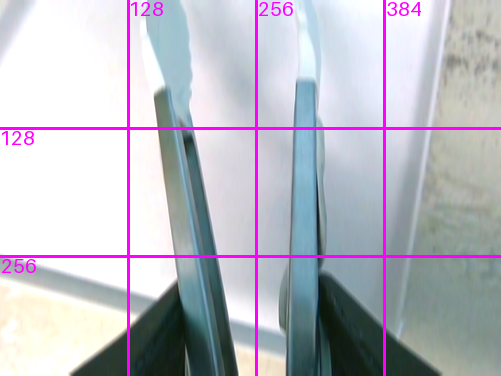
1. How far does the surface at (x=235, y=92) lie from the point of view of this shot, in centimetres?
19.5
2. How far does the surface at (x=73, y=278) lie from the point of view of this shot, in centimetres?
16.4
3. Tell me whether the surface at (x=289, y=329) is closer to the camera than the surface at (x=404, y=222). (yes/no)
Yes
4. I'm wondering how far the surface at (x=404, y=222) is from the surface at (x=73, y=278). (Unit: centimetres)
19.4
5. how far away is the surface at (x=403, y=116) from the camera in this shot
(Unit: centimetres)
20.4
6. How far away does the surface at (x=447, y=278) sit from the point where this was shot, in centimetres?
18.7
